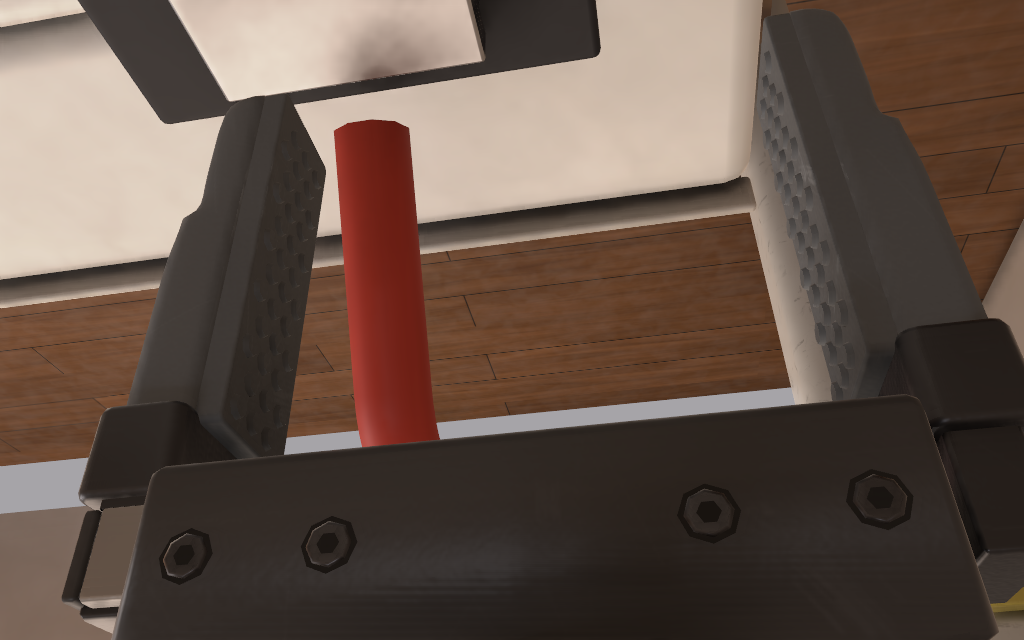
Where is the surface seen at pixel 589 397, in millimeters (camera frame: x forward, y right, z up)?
(2328, 217, -217)

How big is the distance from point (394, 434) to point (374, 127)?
0.068 metres

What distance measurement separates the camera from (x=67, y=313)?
1952mm

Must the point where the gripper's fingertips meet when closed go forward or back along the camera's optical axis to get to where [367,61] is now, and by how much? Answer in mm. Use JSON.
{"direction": "forward", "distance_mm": 54}

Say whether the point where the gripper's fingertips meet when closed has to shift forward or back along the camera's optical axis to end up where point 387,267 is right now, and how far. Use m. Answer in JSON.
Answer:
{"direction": "forward", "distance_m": 0.056}

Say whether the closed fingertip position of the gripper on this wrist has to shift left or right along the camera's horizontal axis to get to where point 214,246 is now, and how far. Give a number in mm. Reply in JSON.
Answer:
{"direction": "left", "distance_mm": 40}

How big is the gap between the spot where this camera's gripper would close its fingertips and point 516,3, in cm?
6.5

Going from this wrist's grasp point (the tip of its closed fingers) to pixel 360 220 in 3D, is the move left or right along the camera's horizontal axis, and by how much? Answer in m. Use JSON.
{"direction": "left", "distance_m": 0.036}

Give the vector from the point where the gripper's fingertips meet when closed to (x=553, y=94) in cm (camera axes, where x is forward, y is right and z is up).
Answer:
(16.5, 1.2, 4.5)

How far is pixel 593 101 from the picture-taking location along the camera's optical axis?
0.966ft

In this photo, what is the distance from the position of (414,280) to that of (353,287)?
14 mm

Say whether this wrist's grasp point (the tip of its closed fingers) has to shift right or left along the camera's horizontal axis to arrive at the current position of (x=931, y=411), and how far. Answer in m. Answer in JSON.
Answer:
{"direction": "right", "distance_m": 0.037}

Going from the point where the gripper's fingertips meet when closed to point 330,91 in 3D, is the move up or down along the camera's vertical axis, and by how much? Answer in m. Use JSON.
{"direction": "up", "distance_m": 0.021}

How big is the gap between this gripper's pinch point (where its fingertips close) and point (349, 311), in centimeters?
7.7

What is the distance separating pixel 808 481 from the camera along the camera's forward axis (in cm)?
6.6

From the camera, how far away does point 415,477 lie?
0.072 meters

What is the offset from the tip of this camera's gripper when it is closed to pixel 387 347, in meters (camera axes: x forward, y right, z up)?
(0.054, -0.029, -0.039)

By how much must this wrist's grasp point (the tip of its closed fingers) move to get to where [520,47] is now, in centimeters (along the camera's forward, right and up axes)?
(6.4, 0.0, 2.9)

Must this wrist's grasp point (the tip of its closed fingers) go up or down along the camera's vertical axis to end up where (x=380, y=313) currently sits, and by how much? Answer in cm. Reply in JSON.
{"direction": "down", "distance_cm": 3.2}
